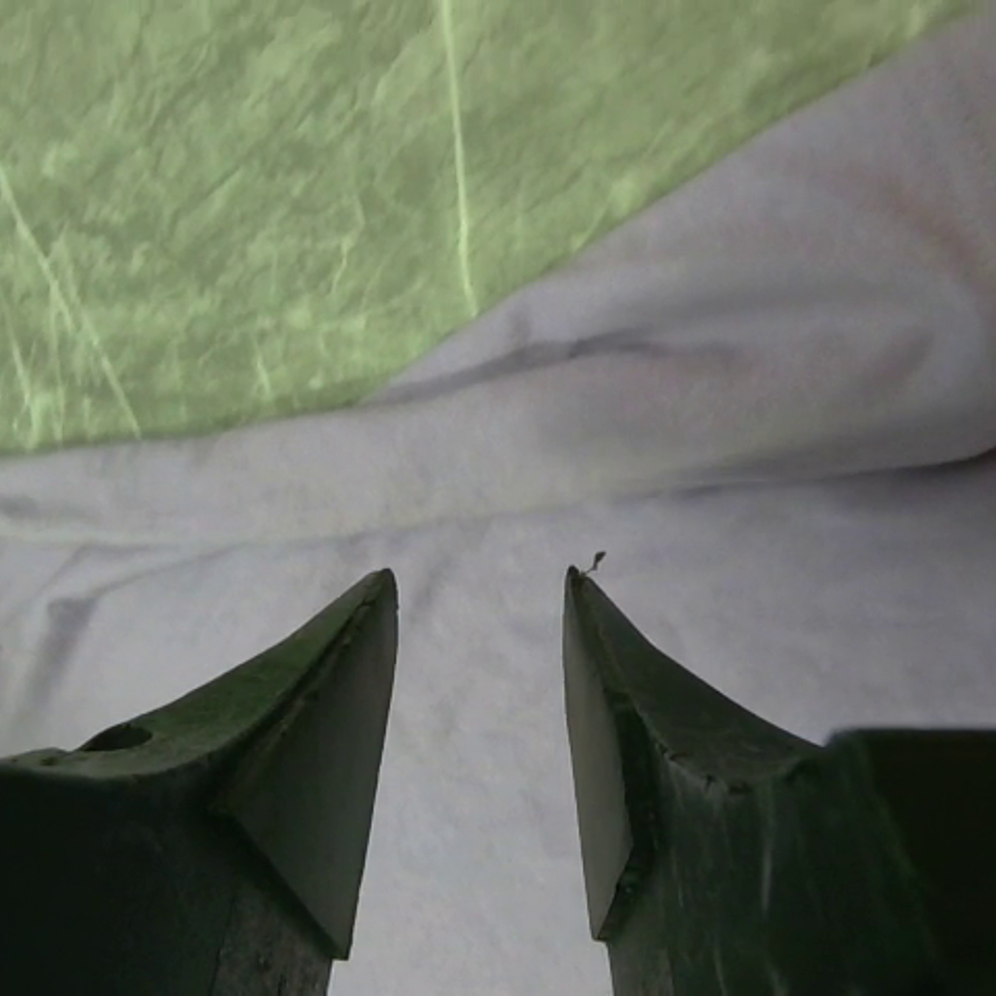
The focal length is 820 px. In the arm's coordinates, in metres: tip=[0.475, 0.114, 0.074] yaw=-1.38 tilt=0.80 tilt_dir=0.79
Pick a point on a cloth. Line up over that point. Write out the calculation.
Cloth: at (783, 399)
Where the gripper would land: (604, 521)
Error right in the image ≈ 0.040 m
Error up in the image ≈ 0.032 m
Image right, in the arm's axes = (cos(yaw), sin(yaw)) = (cos(-1.38), sin(-1.38)) = (0.190, -0.982)
Image up, in the arm's axes = (-sin(yaw), cos(yaw)) = (0.982, 0.190)
Move = error right × image right + error up × image up = 0.040 × (0.190, -0.982) + 0.032 × (0.982, 0.190) = (0.039, -0.033) m
Target = tip + move = (0.475, 0.114) + (0.039, -0.033) = (0.514, 0.081) m
Distance to move = √(0.039² + (-0.033)²) = 0.051 m
Lined up to begin with (within 0.02 m)? 0.051 ≥ 0.02, so no
